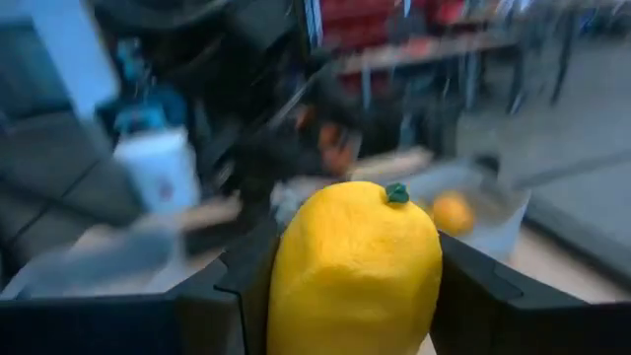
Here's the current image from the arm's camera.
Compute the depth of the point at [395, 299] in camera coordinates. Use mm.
72 millimeters
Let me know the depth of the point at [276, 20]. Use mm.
236 millimeters
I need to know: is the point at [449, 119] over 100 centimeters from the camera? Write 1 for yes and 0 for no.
1
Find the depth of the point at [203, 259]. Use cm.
50.4 centimeters
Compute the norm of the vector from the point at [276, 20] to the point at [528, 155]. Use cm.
272.7 centimeters
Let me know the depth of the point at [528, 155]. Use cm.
241.4 centimeters
